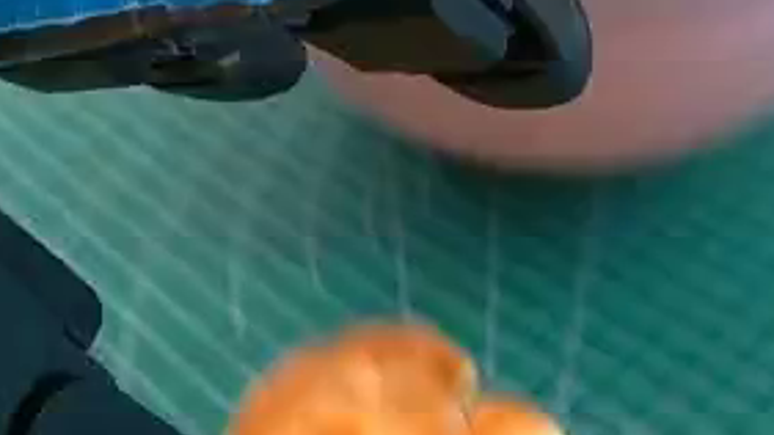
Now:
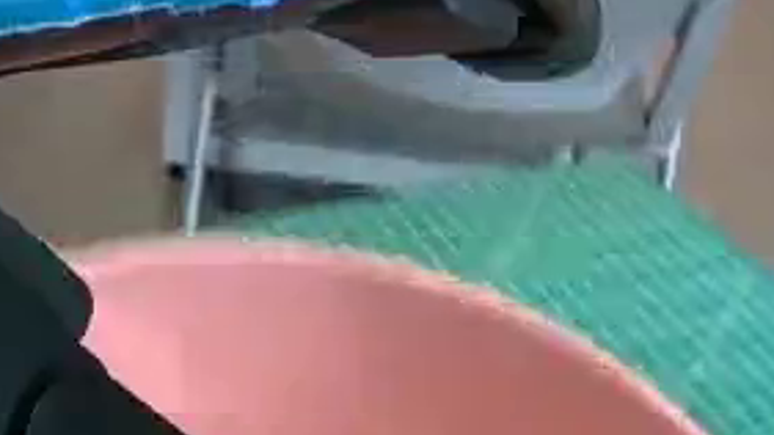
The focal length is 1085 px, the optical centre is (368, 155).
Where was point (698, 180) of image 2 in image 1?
out of view
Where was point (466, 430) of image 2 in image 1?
out of view
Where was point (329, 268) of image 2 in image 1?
out of view
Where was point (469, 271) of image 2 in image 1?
out of view
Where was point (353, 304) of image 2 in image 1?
out of view
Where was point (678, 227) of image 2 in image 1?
out of view
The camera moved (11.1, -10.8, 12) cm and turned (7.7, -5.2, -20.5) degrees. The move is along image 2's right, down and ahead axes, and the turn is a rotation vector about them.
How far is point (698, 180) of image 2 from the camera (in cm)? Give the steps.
Match in image 1: out of view, so can't triangulate
Depth ≈ 194.2 cm
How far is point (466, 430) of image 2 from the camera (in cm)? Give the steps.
Match in image 1: out of view, so can't triangulate
Depth ≈ 25.8 cm
